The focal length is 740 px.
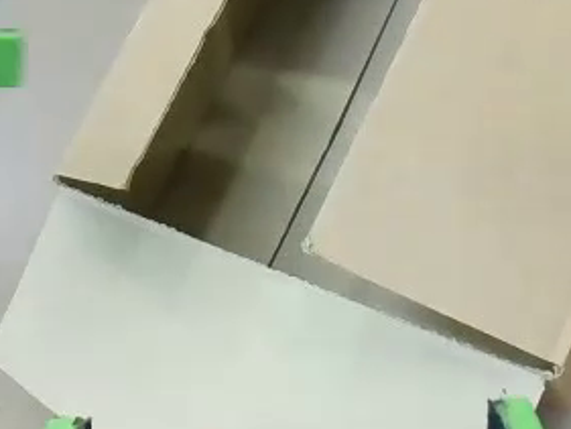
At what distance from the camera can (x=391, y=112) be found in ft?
1.086

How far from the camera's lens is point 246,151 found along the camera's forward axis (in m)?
0.541

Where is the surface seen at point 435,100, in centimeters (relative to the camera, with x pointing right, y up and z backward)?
(6.9, 5.2, -32.7)

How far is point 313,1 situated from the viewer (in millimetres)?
566

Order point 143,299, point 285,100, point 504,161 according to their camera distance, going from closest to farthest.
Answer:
1. point 504,161
2. point 143,299
3. point 285,100

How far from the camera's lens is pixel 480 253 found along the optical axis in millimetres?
304

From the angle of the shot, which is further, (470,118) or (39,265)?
(39,265)

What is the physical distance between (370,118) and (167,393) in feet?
0.586

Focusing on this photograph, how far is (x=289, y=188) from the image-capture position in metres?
0.509

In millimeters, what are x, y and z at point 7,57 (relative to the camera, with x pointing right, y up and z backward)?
(-106, 60, -264)

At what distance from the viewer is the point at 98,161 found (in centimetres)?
43.9

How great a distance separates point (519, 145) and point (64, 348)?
29.1cm

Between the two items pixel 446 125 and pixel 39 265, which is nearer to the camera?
pixel 446 125

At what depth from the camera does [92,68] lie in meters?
0.679

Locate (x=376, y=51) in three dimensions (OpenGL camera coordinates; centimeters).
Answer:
(6.6, 11.7, -51.7)

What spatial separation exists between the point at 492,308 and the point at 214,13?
0.230 meters

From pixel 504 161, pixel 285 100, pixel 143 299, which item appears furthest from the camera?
pixel 285 100

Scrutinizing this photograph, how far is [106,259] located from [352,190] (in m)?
0.182

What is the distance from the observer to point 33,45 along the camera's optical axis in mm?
751

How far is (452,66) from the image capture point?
0.330 meters

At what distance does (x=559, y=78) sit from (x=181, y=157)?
33.0 cm

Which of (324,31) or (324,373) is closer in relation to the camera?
(324,373)

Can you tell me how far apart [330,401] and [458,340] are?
0.065 m
